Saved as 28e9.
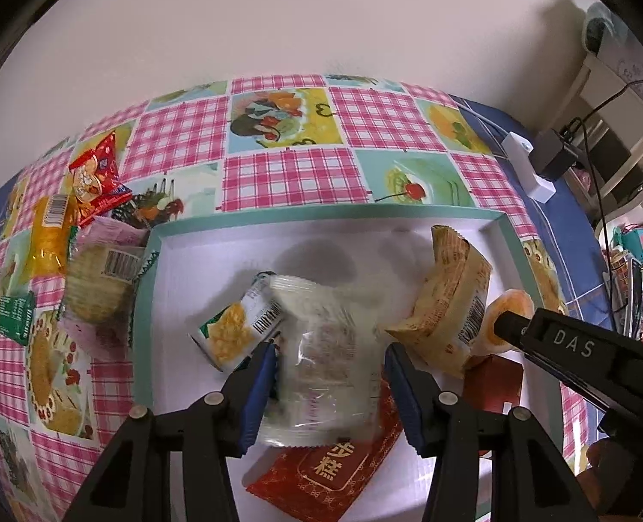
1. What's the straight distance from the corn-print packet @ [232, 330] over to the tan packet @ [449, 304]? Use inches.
4.8
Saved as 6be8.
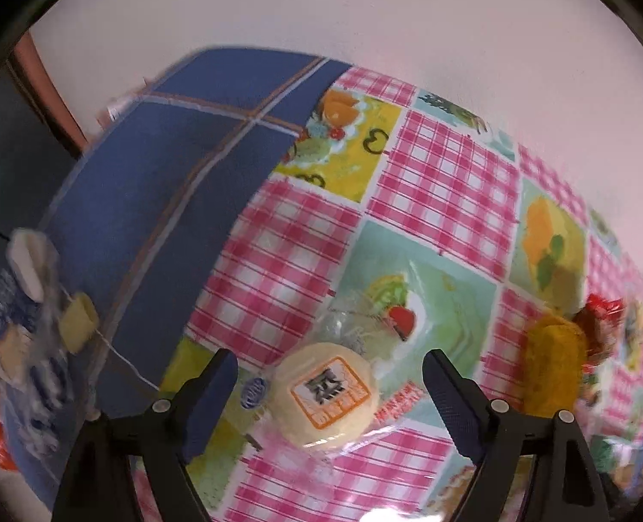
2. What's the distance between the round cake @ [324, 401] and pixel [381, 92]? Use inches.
10.2
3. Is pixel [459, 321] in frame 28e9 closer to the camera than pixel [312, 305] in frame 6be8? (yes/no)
yes
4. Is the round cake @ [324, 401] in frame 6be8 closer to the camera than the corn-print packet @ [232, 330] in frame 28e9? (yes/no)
yes
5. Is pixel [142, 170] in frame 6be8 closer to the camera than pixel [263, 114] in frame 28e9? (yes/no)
yes
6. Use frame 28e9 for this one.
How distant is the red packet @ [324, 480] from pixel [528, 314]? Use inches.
6.3
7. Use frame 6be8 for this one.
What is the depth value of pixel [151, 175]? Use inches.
7.5
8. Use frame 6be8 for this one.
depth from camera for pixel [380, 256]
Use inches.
6.8
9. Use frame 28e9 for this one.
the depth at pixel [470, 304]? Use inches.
5.5
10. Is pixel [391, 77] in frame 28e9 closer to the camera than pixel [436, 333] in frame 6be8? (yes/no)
no
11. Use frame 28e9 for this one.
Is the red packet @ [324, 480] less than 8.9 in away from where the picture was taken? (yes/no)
yes
